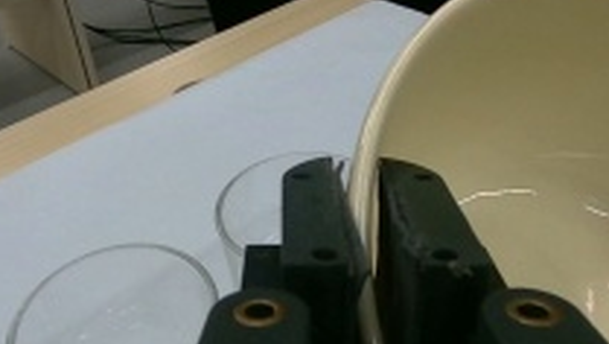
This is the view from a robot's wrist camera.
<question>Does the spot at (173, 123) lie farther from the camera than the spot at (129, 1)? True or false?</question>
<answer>false</answer>
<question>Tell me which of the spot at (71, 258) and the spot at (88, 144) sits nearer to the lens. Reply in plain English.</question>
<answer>Going with the spot at (71, 258).</answer>
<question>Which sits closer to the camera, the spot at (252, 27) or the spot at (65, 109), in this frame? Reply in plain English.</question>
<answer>Pretty sure it's the spot at (65, 109).</answer>
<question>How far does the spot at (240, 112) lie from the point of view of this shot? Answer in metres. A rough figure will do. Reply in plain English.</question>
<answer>Its depth is about 0.48 m.</answer>
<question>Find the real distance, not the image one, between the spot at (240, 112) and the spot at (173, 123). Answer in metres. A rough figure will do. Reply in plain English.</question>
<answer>~0.05 m</answer>
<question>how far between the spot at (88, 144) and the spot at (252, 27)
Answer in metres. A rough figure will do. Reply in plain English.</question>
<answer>Somewhere around 0.25 m.</answer>
